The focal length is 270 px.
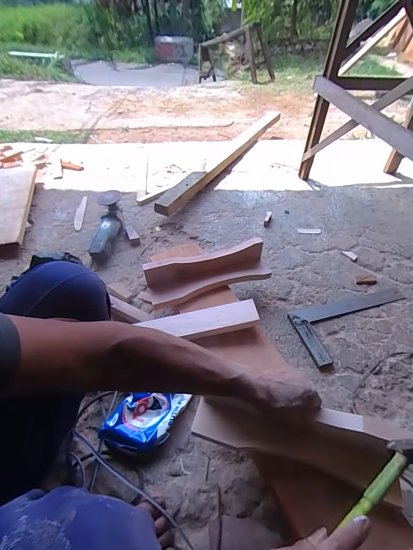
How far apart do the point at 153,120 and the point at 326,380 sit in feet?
6.998

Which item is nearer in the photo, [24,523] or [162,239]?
[24,523]

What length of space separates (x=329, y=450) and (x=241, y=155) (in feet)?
4.275

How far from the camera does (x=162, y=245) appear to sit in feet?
3.220

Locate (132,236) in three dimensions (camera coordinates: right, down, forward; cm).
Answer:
(-26.0, -13.8, 96.5)

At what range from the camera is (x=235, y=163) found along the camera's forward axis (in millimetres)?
1339

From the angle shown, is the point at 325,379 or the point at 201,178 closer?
the point at 325,379

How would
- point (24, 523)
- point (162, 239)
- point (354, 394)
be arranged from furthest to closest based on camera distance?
1. point (162, 239)
2. point (354, 394)
3. point (24, 523)

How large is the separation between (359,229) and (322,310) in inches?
16.52

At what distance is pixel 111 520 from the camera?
0.549 feet

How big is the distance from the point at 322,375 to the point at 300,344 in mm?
84

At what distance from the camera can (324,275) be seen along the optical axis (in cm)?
84.7

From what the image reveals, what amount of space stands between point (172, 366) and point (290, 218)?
871mm

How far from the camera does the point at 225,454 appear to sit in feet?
1.748

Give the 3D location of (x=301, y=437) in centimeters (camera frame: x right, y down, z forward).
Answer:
(15.0, 25.8, 43.7)

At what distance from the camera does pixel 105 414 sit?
0.583 m

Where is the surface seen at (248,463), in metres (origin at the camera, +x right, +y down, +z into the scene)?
(0.078, 0.355, 0.519)

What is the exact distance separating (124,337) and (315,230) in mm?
872

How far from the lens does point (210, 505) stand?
1.580 ft

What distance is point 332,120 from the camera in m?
2.076

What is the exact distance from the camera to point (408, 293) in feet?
2.594

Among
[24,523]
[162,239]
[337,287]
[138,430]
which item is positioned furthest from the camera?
[162,239]

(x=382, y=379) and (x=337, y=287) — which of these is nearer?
(x=382, y=379)
